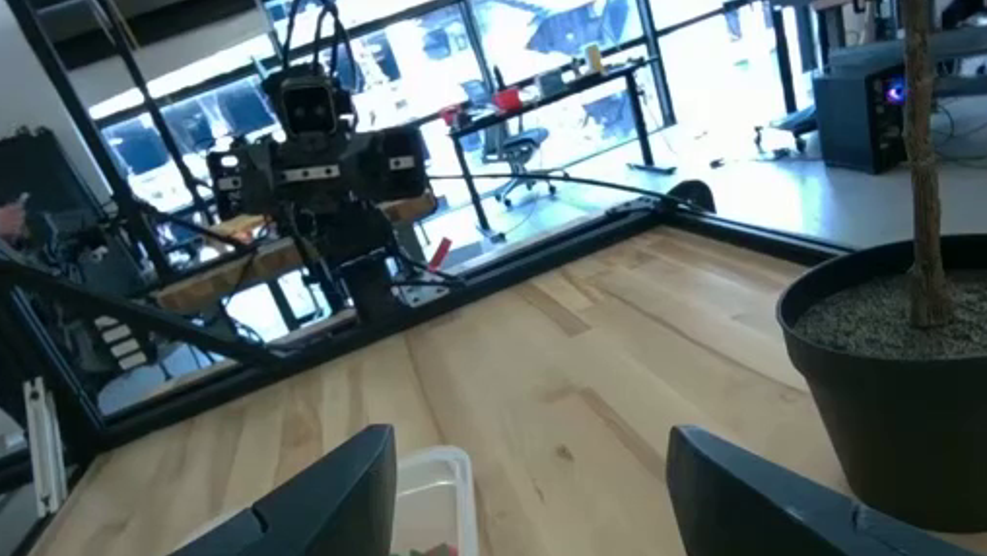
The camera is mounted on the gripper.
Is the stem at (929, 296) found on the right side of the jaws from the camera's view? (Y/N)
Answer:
Y.
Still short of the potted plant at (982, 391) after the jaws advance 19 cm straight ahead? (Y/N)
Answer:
N.
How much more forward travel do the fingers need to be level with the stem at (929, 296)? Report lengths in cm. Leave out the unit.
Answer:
15.8
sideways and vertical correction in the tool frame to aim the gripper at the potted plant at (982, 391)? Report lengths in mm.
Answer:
166 right; 38 down
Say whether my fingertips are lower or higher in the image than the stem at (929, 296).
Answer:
Lower.
